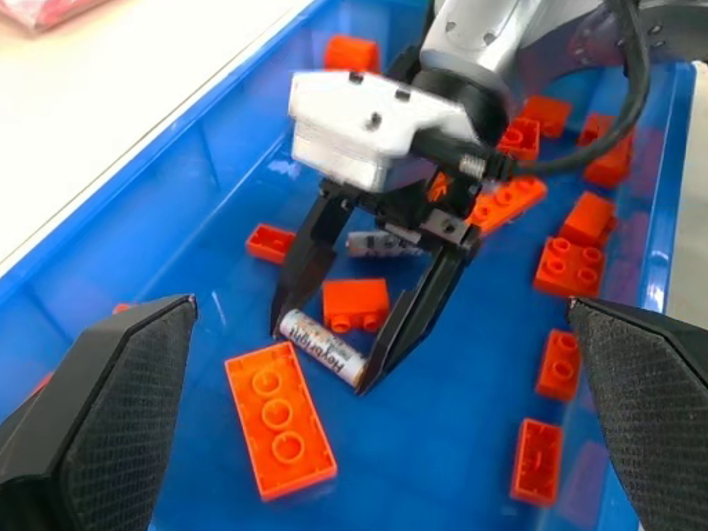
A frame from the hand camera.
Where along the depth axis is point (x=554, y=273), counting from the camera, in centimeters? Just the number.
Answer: 26.5
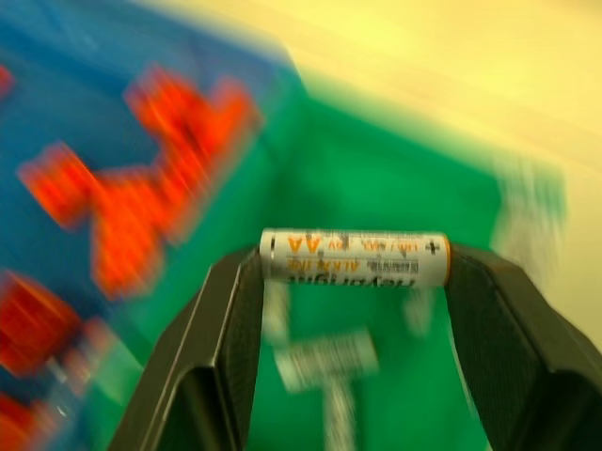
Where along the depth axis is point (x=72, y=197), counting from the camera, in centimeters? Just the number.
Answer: 18.9
